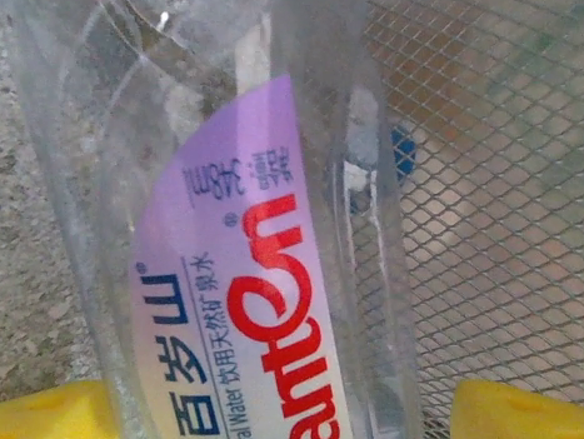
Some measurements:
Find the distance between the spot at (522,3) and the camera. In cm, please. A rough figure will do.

8

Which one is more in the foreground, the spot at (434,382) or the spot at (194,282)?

spot at (194,282)

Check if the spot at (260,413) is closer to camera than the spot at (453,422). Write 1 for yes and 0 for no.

1

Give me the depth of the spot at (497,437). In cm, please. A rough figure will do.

7

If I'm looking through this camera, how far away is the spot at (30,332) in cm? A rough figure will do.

9

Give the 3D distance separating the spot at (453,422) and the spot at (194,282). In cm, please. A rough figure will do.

6

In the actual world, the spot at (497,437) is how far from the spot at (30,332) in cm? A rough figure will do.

8

